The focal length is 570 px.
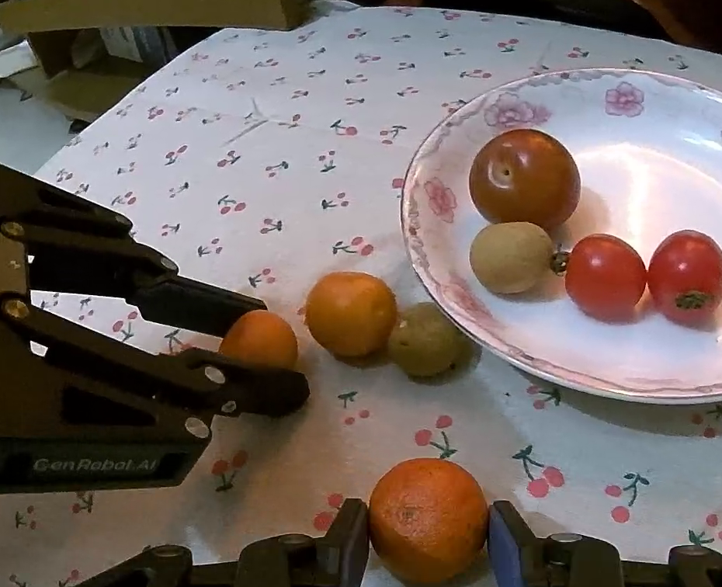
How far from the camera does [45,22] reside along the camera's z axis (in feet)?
2.207

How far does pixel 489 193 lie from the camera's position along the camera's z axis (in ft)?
0.695

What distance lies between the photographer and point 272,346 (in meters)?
0.204

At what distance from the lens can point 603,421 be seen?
6.99 inches

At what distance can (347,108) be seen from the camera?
33.1 cm

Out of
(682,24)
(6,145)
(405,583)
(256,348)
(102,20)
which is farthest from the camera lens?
(6,145)

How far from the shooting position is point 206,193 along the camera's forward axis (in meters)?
0.310

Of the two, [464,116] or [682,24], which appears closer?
[464,116]

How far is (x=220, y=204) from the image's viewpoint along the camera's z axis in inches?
11.82

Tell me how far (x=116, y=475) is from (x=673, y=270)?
18.1 cm

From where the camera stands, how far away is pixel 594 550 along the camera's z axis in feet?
0.278

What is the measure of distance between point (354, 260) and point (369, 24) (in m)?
0.240

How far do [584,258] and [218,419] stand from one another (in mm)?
148

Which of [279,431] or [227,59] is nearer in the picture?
[279,431]

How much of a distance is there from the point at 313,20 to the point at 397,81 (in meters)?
0.145

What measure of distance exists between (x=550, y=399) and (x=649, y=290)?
0.177 ft

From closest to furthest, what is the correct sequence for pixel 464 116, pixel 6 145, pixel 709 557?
pixel 709 557, pixel 464 116, pixel 6 145

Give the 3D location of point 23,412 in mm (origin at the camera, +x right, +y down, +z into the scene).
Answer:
(-73, 22, 106)

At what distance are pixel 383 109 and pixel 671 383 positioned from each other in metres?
0.230

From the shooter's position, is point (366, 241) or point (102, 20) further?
point (102, 20)

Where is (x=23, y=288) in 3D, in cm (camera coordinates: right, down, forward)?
(-9.2, -0.4, 13.7)

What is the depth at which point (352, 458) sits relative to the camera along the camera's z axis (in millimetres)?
192

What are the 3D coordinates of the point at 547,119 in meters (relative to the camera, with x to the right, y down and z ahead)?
(0.087, -0.086, 0.259)
